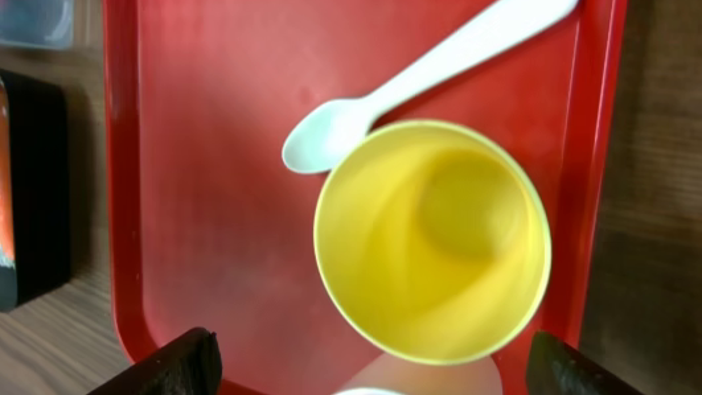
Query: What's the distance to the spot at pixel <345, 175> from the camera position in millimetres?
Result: Roughly 153 millimetres from the viewpoint.
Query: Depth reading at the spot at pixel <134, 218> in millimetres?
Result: I'd say 312 millimetres.
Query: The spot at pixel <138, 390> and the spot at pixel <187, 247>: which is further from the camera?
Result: The spot at pixel <187, 247>.
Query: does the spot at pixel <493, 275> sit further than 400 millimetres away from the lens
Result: no
